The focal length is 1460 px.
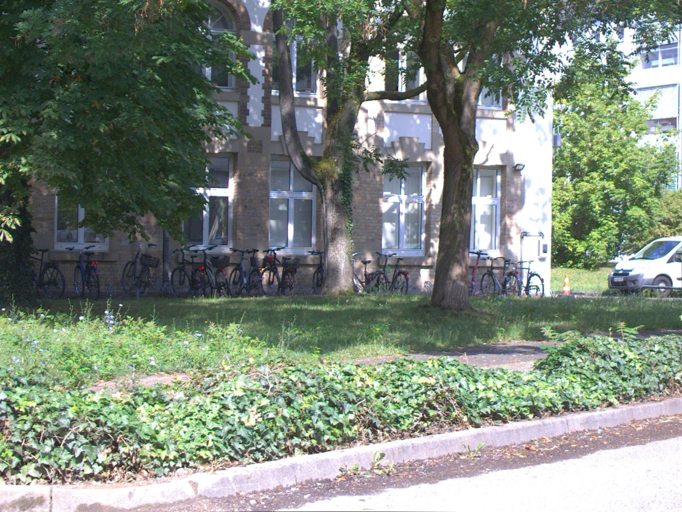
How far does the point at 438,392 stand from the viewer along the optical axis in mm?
9420

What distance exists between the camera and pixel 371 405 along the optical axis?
29.2 feet

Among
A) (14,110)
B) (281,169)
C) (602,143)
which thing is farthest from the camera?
(602,143)

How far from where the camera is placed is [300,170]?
34693 mm

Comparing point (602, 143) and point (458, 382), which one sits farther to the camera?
point (602, 143)

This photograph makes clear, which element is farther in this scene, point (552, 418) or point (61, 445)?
point (552, 418)

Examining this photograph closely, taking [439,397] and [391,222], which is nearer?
[439,397]

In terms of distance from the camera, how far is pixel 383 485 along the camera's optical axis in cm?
827

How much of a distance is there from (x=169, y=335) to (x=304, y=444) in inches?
253

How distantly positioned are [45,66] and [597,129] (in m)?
36.4

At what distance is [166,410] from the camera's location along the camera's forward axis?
7970 mm

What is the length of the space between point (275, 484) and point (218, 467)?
1.17 feet

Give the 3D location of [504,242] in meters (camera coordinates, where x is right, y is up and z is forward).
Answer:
(4.08, 0.32, 36.58)

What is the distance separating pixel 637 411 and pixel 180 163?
10170 millimetres

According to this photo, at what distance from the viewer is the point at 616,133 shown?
168ft

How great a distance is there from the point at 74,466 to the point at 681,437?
200 inches

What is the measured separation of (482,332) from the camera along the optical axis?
18.0 meters

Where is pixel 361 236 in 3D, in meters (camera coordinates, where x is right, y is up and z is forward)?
(0.40, 0.38, 28.15)

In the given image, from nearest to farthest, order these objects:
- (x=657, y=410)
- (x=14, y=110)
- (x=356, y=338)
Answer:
(x=657, y=410) → (x=356, y=338) → (x=14, y=110)

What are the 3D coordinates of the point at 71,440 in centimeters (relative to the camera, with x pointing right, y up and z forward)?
(-137, -93, 739)

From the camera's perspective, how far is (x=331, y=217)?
3455 cm

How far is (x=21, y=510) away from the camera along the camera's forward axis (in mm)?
7091

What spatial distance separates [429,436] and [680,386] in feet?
12.4
